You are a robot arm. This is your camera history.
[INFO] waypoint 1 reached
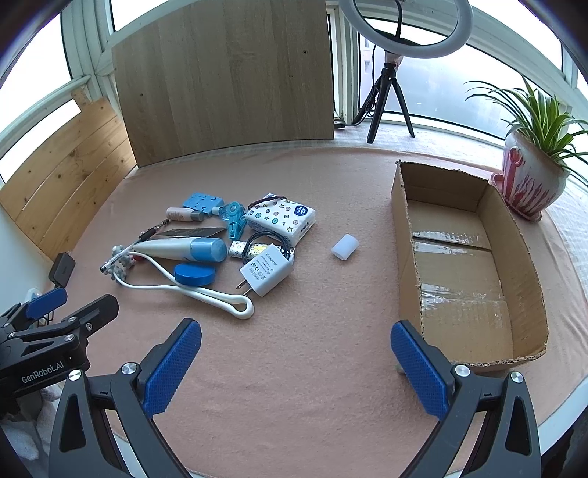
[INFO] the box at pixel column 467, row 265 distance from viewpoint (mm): 231
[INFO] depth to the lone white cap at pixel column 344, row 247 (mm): 258
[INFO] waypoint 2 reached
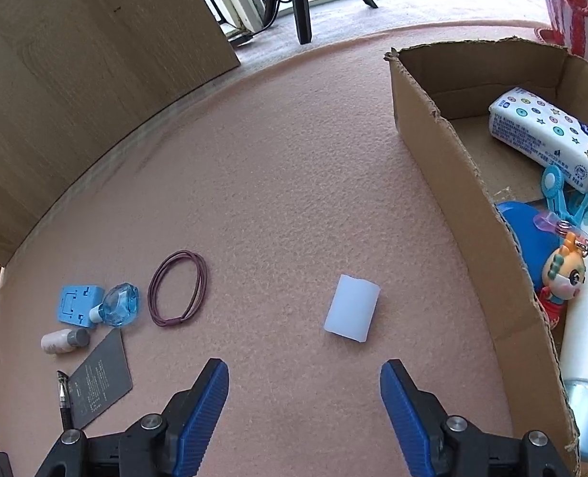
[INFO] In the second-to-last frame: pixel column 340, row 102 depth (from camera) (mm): 478
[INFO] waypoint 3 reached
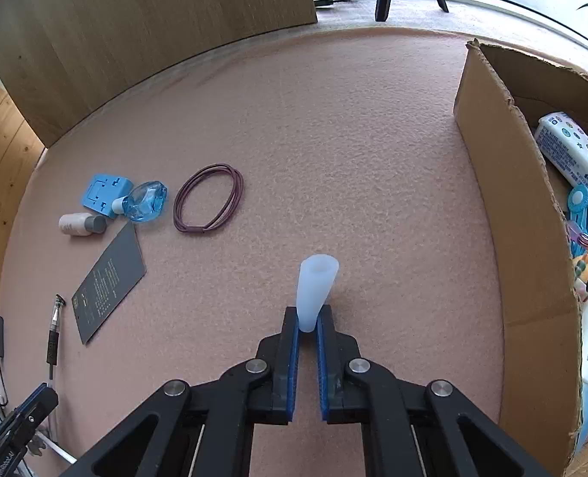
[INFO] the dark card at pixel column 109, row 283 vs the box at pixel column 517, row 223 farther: dark card
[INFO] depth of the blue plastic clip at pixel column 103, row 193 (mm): 195
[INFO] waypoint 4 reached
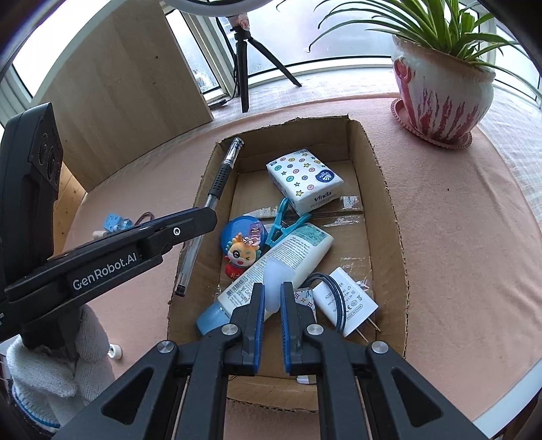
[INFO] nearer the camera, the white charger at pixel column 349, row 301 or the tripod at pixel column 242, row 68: white charger
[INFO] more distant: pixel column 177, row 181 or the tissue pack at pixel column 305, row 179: pixel column 177, row 181
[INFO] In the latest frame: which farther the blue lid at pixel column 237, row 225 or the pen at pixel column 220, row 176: blue lid
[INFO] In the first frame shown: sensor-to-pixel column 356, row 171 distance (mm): 365
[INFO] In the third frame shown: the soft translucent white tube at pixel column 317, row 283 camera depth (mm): 108
